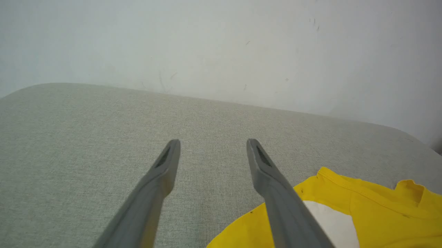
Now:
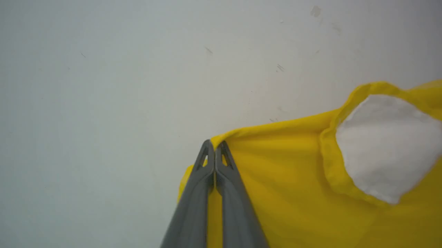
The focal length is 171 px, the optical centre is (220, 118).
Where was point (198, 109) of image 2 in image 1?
out of view
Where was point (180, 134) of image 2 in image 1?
out of view
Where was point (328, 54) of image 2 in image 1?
out of view
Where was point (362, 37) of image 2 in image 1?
out of view
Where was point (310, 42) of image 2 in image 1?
out of view
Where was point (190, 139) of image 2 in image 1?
out of view
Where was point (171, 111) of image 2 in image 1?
out of view
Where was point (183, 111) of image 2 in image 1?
out of view
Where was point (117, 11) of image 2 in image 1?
out of view
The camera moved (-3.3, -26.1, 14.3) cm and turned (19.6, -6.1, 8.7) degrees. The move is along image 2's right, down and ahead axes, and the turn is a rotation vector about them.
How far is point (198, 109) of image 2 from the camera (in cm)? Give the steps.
In image 1: out of view, so can't triangulate
Estimated depth ~ 29.3 cm
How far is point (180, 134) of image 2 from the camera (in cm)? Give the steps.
In image 1: out of view, so can't triangulate
Estimated depth ~ 29.6 cm
